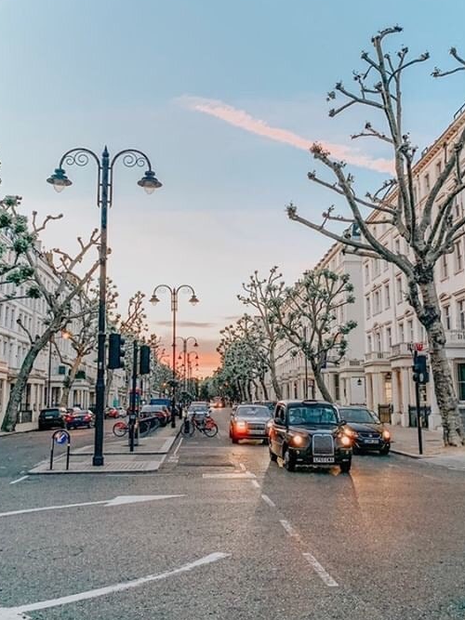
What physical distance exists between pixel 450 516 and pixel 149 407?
104ft

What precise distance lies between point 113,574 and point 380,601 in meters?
2.69

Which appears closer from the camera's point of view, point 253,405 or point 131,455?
point 131,455

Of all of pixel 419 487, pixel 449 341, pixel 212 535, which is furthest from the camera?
pixel 449 341

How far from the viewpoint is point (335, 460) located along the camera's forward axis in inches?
571

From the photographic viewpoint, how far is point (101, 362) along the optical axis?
16081 millimetres

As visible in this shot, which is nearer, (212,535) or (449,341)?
(212,535)

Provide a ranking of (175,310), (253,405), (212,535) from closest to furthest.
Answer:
(212,535) < (253,405) < (175,310)

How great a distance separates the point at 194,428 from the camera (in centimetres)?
3343

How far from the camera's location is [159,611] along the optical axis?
4893mm

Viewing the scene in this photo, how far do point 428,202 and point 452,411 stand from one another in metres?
7.95

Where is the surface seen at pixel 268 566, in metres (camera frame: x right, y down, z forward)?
(0.39, 2.76, 6.22)

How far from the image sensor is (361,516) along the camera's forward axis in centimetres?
903

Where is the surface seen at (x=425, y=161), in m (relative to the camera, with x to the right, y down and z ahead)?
(13.44, -10.34, 40.51)

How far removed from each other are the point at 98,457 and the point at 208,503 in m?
6.54

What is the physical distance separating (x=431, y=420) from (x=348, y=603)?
2893cm

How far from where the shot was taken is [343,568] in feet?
20.1

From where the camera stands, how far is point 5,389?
54.8 meters

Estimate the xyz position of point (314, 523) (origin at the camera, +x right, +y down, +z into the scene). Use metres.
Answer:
(1.21, 3.14, 8.48)

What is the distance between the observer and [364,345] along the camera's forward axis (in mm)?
62740

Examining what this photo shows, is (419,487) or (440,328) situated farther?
(440,328)

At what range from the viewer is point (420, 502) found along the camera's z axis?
10.4 metres

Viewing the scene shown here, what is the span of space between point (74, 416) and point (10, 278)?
56.3 ft
